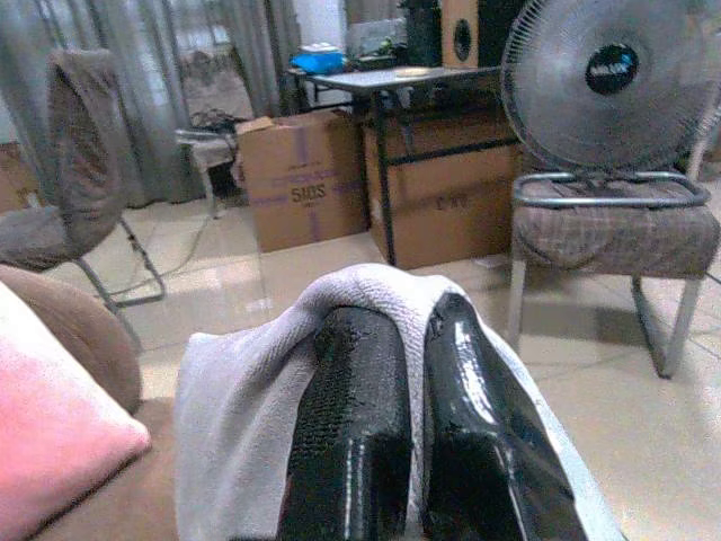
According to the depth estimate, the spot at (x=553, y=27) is 98.2 centimeters from the camera.
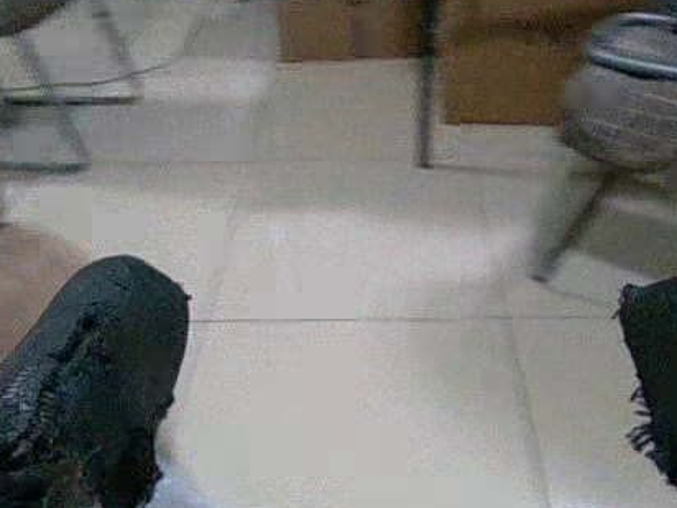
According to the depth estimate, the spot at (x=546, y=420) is 100.9 centimeters from the camera.
